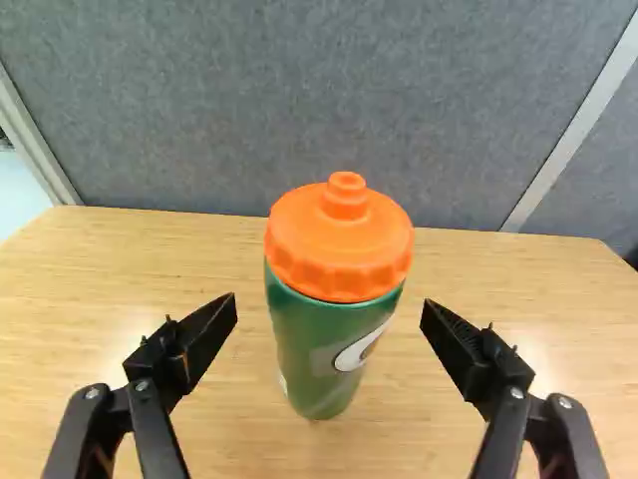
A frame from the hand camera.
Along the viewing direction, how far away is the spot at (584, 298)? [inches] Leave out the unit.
13.6
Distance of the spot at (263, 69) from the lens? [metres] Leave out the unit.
0.310
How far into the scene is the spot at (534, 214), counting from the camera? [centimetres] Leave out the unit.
46.0
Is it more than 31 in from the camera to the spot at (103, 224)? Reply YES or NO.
NO
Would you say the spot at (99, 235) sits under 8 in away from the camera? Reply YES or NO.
NO
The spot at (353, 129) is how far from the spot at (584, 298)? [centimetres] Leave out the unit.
42.9
